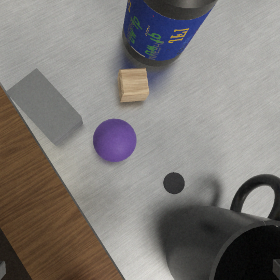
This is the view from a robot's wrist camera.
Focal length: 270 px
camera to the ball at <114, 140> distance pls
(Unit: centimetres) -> Roughly 22.9 cm
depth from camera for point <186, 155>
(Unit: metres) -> Roughly 0.279 m
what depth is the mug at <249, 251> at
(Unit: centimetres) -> Roughly 27.1 cm
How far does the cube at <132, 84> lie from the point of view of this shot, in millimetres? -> Roughly 253 mm
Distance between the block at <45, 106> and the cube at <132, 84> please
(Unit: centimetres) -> Roughly 8.1 cm
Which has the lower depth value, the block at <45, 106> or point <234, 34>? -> The block at <45, 106>
